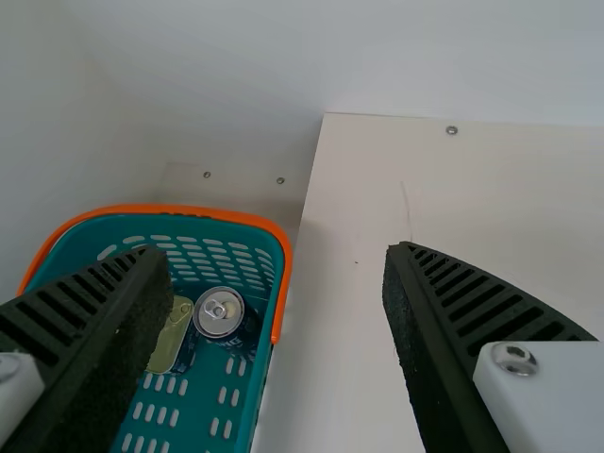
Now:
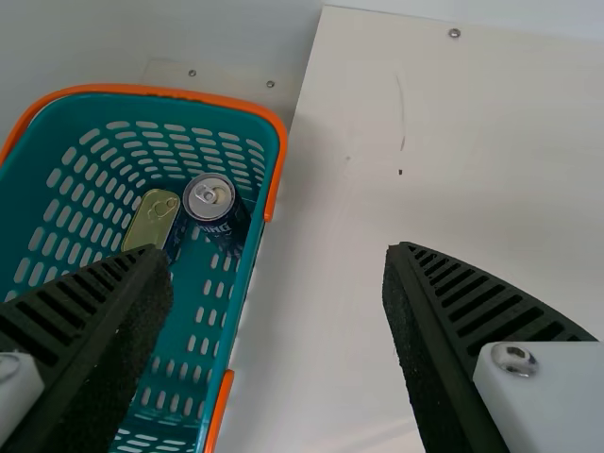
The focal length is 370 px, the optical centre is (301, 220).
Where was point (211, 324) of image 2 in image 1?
[227, 437]
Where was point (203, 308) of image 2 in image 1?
[218, 418]
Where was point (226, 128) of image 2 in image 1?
[234, 239]
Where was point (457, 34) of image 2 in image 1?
[454, 131]
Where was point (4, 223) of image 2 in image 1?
hidden
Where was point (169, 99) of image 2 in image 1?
[180, 216]
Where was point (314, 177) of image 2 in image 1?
[323, 285]
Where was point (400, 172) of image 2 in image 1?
hidden
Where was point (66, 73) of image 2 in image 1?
[90, 188]
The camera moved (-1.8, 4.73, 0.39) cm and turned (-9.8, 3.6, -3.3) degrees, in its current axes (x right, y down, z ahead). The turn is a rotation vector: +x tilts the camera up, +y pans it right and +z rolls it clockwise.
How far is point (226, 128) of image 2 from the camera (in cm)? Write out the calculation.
Match in image 1: (234, 239)
Lens distortion: small
Corrected for the turn = (234, 239) rotated by (9.8, -3.6, 3.3) degrees = (210, 171)
Parallax in y = 171 - 128 = 43 px
Pixels from centre = 171 - 220 = -49 px
Depth = (focal length * move down - pixels from centre * move ahead) / parallax = (370 * 4.73 - (-49) * 0.39) / 43 = (1750.1 - (-19.11)) / 43 = 1769.21 / 43 = 41.1 cm
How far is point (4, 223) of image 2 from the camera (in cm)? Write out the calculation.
Match in image 1: hidden, so can't triangulate
Estimated depth: about 34.5 cm
